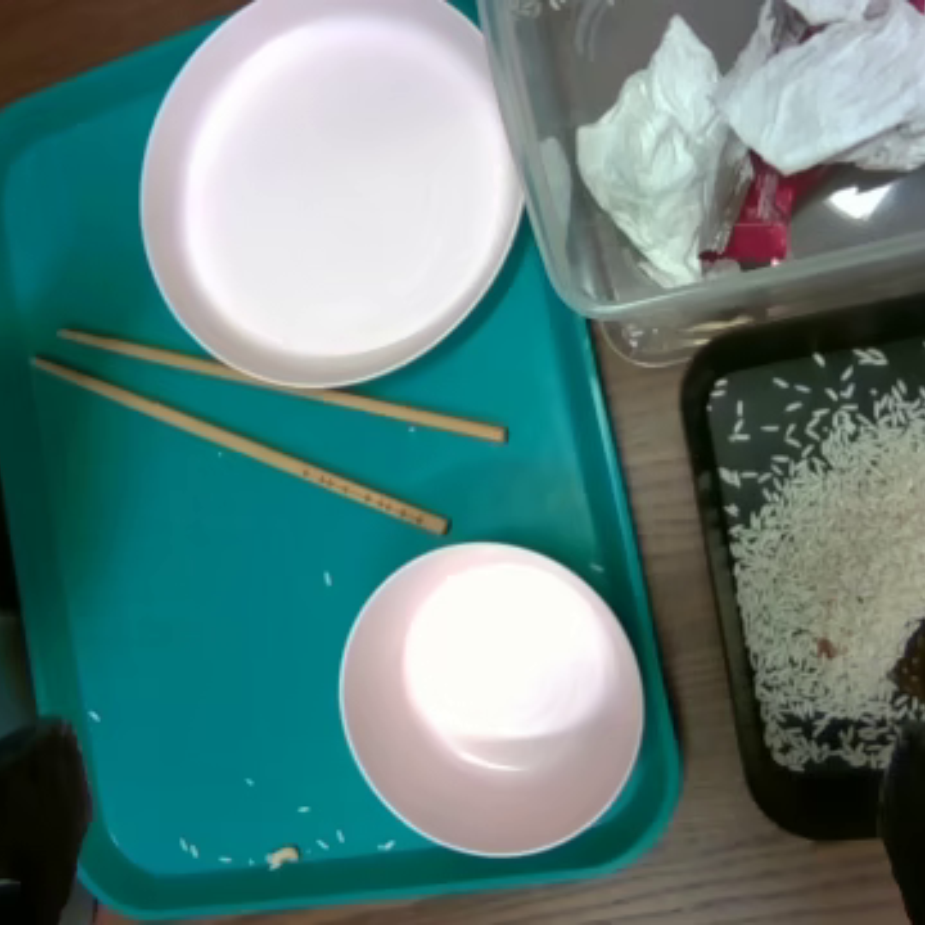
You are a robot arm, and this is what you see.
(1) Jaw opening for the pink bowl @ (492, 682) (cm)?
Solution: 11.9 centimeters
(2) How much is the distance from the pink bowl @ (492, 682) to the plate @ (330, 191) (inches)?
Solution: 9.2 inches
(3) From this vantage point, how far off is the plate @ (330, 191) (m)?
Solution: 0.386 meters
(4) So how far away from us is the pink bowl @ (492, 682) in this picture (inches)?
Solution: 14.0 inches
